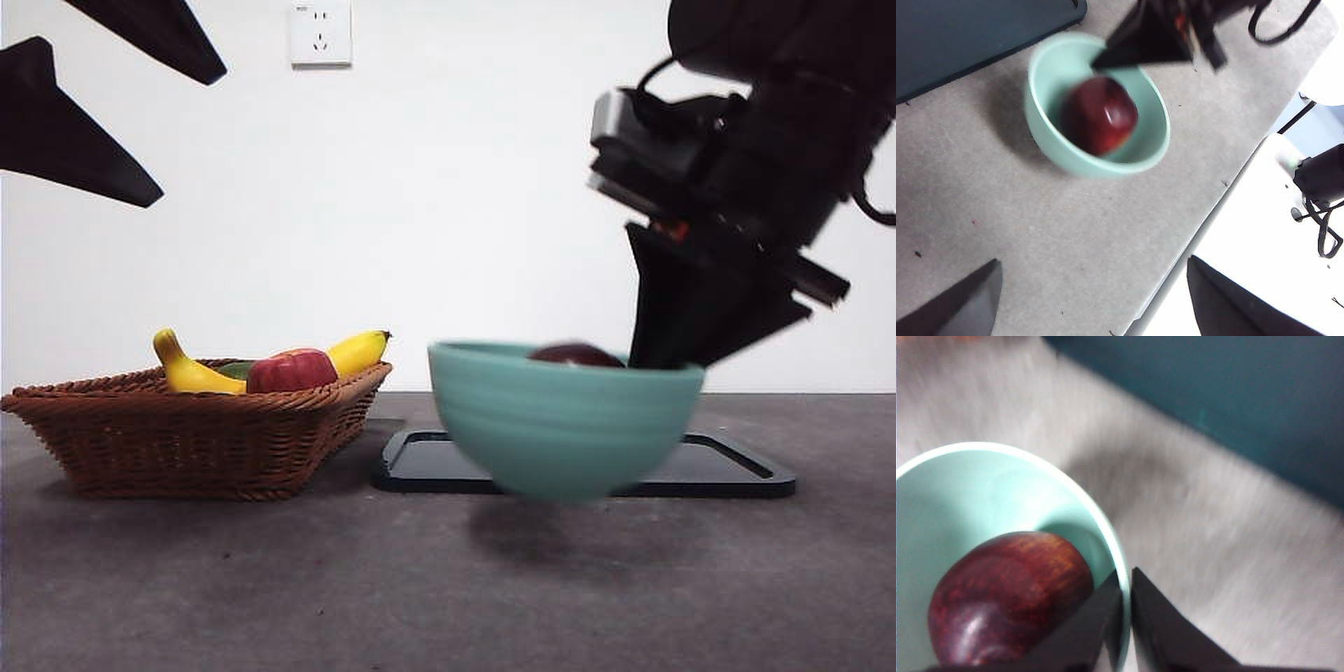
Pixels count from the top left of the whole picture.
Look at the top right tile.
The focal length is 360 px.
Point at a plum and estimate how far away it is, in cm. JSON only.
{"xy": [1102, 115], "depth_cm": 28.6}
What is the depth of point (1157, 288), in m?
0.324
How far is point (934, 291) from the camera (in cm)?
24.8
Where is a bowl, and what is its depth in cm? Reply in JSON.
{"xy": [1098, 164], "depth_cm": 27.0}
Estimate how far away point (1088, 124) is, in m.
0.289
